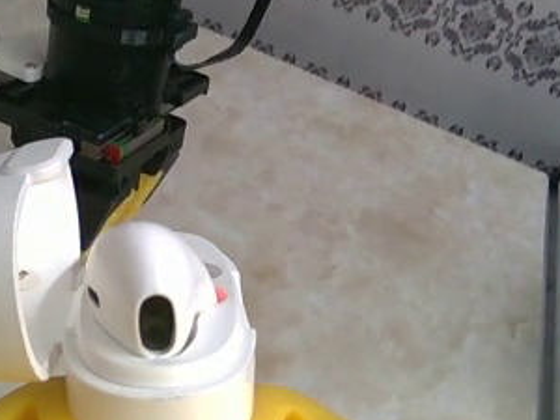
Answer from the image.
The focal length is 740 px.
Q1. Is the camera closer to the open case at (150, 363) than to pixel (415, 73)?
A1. yep

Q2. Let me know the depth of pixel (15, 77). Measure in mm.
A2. Somewhere near 342 millimeters.

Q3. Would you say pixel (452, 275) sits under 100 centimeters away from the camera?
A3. yep

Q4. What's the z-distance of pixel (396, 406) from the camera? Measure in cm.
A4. Depth: 43 centimeters.

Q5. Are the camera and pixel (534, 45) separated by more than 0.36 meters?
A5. yep

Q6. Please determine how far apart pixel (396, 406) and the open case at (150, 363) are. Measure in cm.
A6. Estimated: 38 centimeters.

